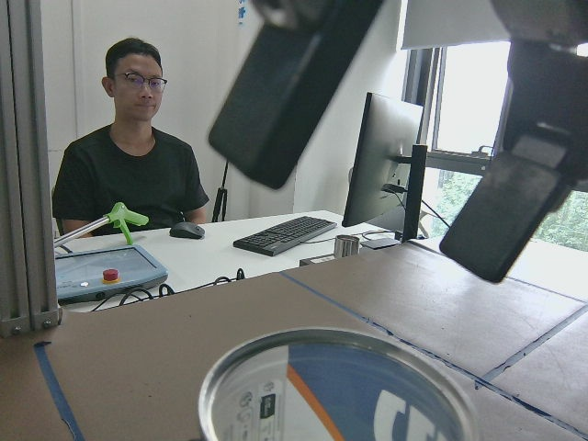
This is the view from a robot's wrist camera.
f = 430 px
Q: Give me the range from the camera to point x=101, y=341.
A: 20.7 inches
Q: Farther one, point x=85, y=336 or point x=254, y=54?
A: point x=85, y=336
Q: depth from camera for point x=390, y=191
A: 47.3 inches
